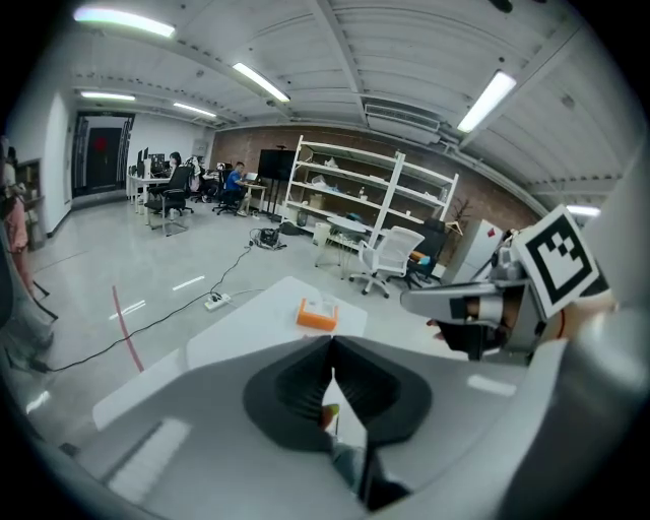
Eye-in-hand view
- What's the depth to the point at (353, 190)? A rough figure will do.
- ~121 in
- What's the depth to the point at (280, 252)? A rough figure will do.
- ~83 in
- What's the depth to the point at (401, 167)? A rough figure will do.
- ~85 in
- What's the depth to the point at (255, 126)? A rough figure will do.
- ~133 in
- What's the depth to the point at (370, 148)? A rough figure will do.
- ~109 in
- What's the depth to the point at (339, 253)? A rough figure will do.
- ~108 in
